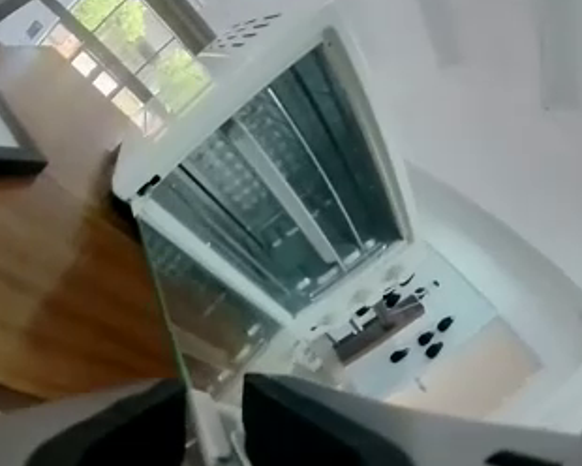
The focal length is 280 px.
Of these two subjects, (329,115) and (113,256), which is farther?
(329,115)

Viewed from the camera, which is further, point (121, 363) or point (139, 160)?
point (139, 160)

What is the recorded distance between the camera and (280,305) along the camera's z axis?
0.42 meters

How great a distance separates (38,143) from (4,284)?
0.517 feet

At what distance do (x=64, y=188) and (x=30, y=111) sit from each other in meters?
0.11

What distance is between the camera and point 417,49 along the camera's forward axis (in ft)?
11.04

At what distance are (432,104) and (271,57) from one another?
11.523 feet

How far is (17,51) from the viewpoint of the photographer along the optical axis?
0.23 meters

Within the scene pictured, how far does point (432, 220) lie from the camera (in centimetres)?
425.0

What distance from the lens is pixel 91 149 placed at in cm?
26.2

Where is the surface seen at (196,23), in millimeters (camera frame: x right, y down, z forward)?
(-202, -517, 576)

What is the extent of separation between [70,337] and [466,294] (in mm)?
4425

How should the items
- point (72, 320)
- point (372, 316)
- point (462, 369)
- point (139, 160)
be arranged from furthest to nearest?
point (462, 369)
point (372, 316)
point (139, 160)
point (72, 320)

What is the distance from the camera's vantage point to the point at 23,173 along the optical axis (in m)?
0.14

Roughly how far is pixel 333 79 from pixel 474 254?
4.35 m

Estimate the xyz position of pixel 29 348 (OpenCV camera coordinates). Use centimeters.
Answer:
(-11.0, 5.2, 8.3)

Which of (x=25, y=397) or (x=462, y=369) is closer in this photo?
(x=25, y=397)

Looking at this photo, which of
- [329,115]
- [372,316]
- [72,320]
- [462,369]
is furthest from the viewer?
[462,369]

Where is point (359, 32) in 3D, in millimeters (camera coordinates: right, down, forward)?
(1138, -2894, 3795)

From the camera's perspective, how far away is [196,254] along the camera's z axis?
0.970ft

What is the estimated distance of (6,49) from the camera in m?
0.21

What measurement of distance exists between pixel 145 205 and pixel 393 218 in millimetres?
330

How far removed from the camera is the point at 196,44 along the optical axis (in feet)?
1.98
